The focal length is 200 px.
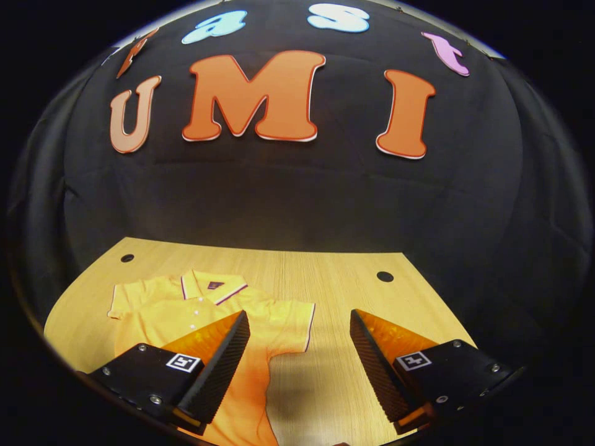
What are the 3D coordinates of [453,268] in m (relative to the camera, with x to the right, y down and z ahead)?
(0.691, 0.220, 0.656)

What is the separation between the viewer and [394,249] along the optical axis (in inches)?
24.63

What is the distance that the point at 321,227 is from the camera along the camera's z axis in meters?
0.578

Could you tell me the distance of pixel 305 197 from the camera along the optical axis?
20.79 inches

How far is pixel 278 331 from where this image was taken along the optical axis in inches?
12.47

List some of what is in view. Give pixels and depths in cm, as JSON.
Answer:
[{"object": "shirt", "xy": [196, 322], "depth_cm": 30.2}, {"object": "sleeve", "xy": [292, 325], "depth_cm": 33.4}, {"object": "table", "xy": [332, 279], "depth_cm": 49.1}]

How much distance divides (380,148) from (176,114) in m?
0.558

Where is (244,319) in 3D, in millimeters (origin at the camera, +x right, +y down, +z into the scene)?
(-41, 84, 133)

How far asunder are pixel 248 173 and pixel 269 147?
0.308 feet

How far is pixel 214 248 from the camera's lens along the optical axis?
0.599 meters

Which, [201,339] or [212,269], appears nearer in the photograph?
[201,339]

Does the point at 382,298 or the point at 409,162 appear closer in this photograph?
the point at 382,298

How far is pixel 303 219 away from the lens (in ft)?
1.847

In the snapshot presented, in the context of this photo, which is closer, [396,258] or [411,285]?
[411,285]

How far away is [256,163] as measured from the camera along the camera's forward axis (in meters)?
0.477

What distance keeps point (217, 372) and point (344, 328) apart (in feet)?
1.071

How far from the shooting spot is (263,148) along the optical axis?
0.457 meters

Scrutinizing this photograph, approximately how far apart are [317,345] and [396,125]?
59.6 cm
